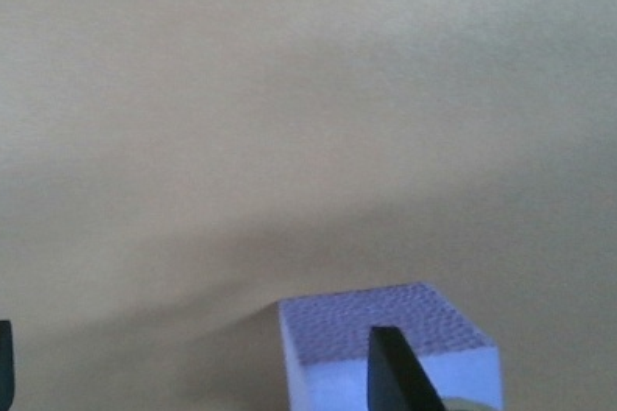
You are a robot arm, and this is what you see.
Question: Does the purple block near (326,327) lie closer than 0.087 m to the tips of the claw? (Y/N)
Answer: Y

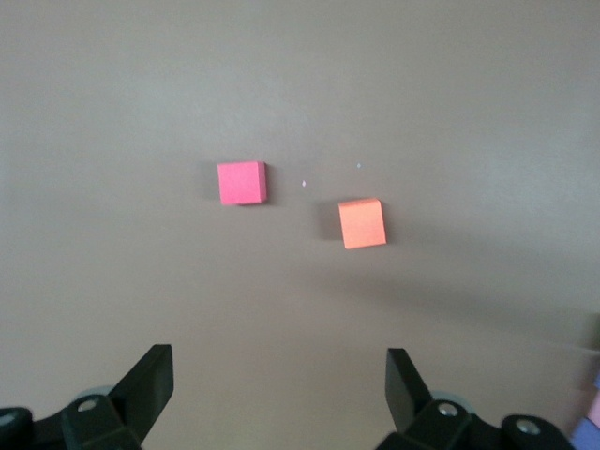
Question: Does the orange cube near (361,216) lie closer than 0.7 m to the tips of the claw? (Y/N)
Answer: Y

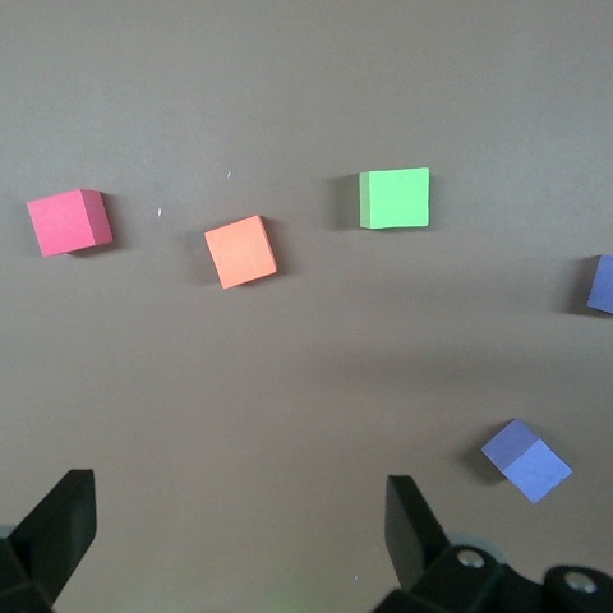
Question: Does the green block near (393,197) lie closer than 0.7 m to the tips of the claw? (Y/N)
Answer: Y

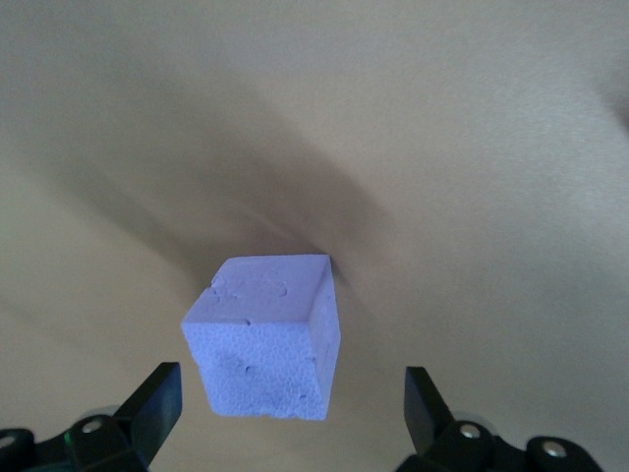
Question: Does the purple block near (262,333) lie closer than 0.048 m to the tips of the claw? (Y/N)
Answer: Y

